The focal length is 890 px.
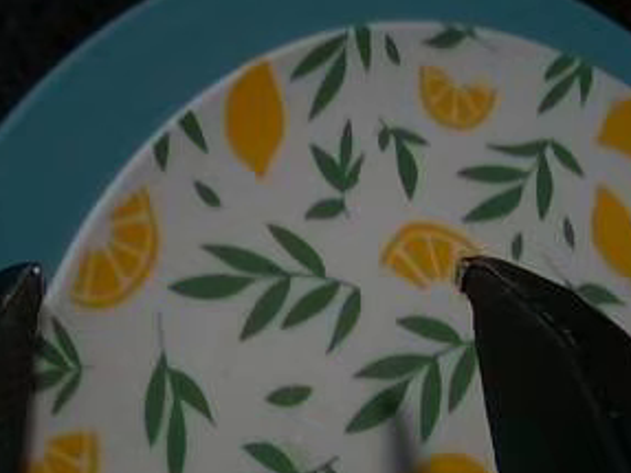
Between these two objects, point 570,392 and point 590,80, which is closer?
point 570,392

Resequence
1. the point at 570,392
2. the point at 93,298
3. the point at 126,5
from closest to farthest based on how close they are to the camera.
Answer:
the point at 570,392, the point at 93,298, the point at 126,5

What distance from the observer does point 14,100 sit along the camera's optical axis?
0.145 m

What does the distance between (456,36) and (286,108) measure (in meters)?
0.042

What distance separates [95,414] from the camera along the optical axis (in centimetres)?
11.8

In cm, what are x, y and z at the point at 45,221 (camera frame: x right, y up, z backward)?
(-3.7, 0.2, -11.9)

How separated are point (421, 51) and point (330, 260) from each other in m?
0.046

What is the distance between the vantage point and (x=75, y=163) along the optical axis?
0.124 meters

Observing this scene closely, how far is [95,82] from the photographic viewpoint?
5.07 inches

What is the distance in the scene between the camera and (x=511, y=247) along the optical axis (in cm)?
17.0

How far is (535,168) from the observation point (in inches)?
7.02

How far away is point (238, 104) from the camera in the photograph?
0.471 ft

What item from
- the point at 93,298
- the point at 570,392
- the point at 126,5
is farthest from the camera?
the point at 126,5

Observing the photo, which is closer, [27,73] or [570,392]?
[570,392]

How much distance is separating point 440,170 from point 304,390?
0.051 m

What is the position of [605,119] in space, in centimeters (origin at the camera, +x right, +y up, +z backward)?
(5.8, 2.4, -18.8)

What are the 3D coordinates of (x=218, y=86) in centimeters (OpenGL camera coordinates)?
(-1.6, 2.4, -14.2)

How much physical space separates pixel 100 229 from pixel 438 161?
69mm

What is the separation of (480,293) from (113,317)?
4.9 centimetres

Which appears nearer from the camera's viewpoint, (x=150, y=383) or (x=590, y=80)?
(x=150, y=383)

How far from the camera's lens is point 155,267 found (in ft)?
0.425

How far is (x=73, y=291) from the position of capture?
0.120 meters

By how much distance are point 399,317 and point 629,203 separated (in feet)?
0.209
